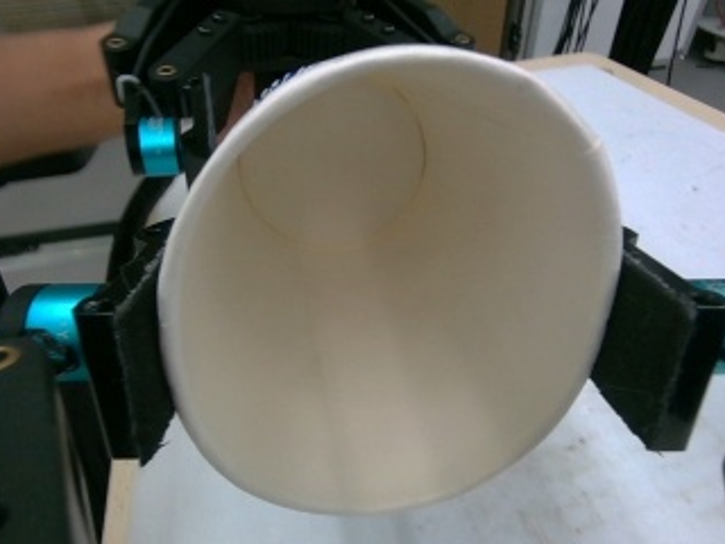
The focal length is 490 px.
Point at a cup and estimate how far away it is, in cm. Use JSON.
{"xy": [386, 273], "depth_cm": 16.3}
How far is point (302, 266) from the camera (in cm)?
16.5
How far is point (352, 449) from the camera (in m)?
0.112
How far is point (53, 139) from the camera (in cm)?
31.9
